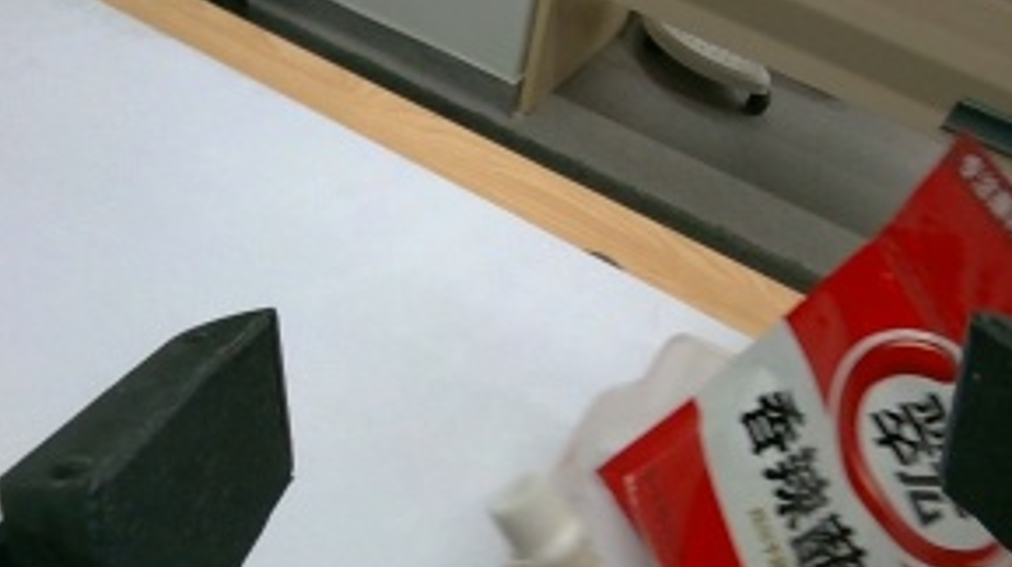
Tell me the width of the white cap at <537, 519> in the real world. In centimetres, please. Around 2.2 cm, I'd say.
